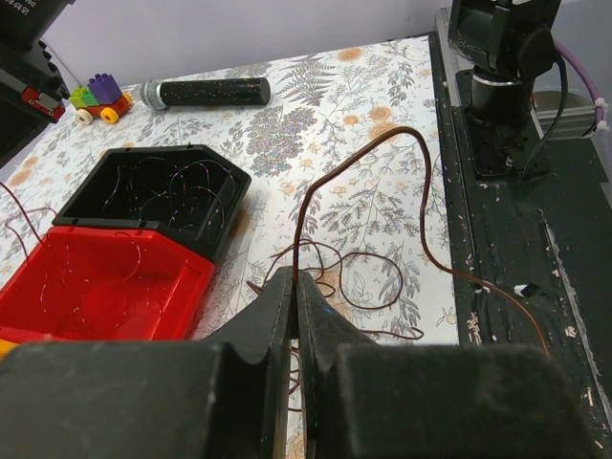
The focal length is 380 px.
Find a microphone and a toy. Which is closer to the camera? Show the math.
Microphone: at (241, 91), depth ≈ 56.9 cm
Toy: at (102, 100), depth ≈ 65.1 cm
Depths: 56.9 < 65.1
Answer: microphone
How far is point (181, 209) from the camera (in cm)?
46.0
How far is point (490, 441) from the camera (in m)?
0.029
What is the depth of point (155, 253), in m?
0.363
